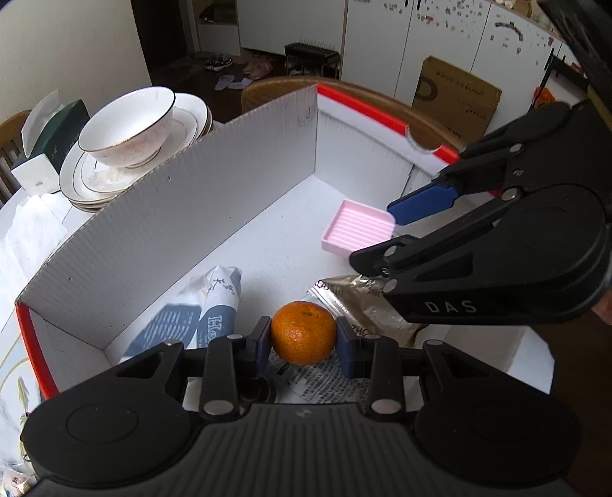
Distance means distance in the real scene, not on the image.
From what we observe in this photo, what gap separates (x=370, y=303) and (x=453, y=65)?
1588mm

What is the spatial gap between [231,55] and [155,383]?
9.337 ft

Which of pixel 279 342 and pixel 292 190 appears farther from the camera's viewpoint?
pixel 292 190

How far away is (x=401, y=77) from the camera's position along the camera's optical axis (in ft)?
4.70

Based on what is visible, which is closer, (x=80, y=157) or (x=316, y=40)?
(x=80, y=157)

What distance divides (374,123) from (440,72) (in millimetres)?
1453

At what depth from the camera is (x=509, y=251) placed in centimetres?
6.6

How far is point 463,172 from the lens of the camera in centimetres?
13.8

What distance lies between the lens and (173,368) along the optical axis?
7.6 centimetres

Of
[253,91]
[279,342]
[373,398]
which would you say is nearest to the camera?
[373,398]

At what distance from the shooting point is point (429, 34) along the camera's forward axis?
1.11 metres

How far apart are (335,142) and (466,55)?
4.992 ft

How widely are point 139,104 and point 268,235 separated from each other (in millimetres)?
223

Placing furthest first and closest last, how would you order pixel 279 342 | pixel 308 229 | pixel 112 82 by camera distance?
pixel 112 82, pixel 308 229, pixel 279 342

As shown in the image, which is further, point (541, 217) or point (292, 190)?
point (292, 190)

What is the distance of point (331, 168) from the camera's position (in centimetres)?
27.7

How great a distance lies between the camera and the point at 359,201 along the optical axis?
0.28 meters

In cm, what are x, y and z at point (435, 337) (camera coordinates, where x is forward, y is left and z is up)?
(20.9, -10.8, -6.8)

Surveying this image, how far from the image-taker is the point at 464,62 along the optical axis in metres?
1.10

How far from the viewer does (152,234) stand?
0.18 m

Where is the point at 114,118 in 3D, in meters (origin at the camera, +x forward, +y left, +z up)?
(0.250, 0.217, 0.157)

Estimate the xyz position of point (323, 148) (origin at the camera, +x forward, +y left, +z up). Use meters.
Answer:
(0.266, -0.019, 0.103)

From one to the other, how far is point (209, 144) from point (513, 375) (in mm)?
316
